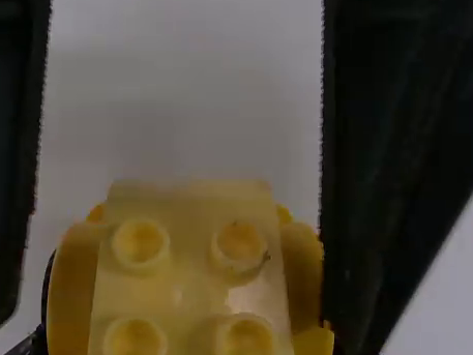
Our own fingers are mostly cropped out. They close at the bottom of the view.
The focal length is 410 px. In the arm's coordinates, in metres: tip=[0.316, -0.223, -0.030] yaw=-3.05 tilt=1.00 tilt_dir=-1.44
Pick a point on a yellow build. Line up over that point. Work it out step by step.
Yellow build: pixel (187, 298)
Going straight down, the gripper lands at: (183, 350)
Offset right in the image ≈ 0.003 m
Offset up in the image ≈ 0.003 m
Image right, in the arm's axes = (cos(yaw), sin(yaw)) = (cos(-3.05), sin(-3.05)) = (-0.996, -0.091)
Image up, in the arm's axes = (-sin(yaw), cos(yaw)) = (0.091, -0.996)
Move = offset right × image right + offset up × image up = 0.003 × (-0.996, -0.091) + 0.003 × (0.091, -0.996) = (-0.003, -0.003) m
Target = tip + move = (0.316, -0.223) + (-0.003, -0.003) = (0.313, -0.226) m
Distance to move = √((-0.003)² + (-0.003)²) = 0.004 m
Lined up already (within 0.02 m)? 0.004 < 0.02, so yes
